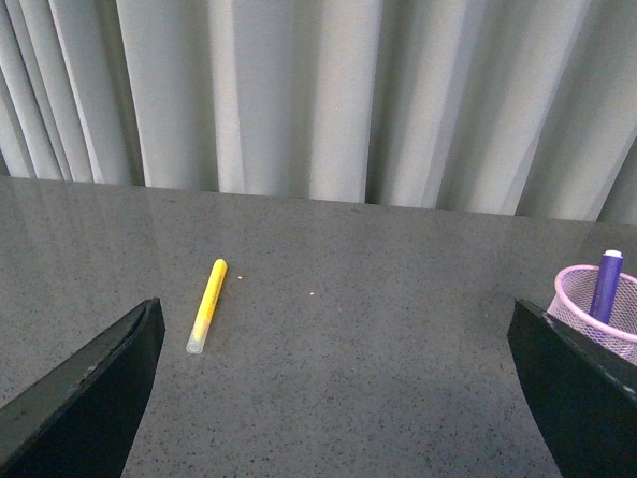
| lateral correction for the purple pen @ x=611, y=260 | Right |
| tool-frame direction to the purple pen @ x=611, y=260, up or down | Down |
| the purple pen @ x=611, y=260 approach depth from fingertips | 23 cm |
